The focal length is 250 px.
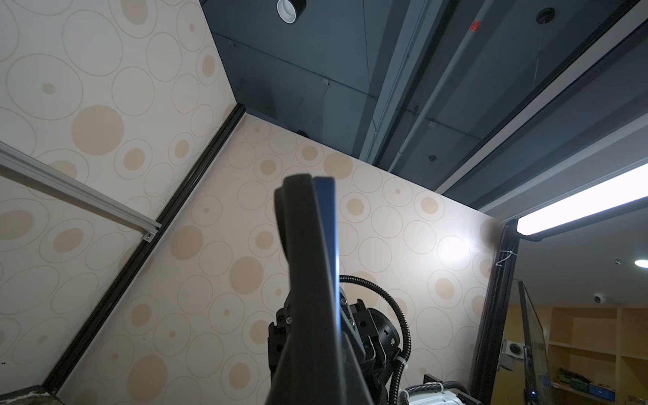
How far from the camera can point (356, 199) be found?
0.851 m

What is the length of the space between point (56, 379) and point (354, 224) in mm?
898

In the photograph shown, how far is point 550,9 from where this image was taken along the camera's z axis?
72.97 inches

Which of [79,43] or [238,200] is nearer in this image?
[79,43]

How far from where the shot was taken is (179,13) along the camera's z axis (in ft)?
1.952

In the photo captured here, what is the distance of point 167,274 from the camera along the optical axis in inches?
29.27

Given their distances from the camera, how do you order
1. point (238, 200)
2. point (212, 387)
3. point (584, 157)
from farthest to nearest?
point (584, 157)
point (238, 200)
point (212, 387)

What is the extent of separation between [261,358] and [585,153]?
8.065ft

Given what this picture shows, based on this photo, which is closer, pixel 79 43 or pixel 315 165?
pixel 79 43

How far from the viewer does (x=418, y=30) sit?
207.0cm

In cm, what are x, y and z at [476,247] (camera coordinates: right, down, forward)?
(48.3, 13.3, 81.3)

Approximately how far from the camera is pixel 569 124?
2.151m

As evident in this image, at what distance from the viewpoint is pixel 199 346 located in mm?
683

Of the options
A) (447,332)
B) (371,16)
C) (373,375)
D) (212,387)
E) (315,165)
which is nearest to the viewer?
(373,375)

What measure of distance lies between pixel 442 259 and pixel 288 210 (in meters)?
0.834

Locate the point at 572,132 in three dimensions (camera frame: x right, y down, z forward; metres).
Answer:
(2.079, -0.550, 2.174)

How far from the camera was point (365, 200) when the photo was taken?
85.1cm

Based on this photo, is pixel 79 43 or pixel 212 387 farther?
pixel 212 387

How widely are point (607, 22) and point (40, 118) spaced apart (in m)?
2.189

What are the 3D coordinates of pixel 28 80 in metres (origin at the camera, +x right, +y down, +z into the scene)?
(-0.486, -0.188, 0.391)

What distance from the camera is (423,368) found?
27.24 inches

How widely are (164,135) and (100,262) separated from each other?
1.181 ft

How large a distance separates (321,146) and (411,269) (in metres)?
0.497
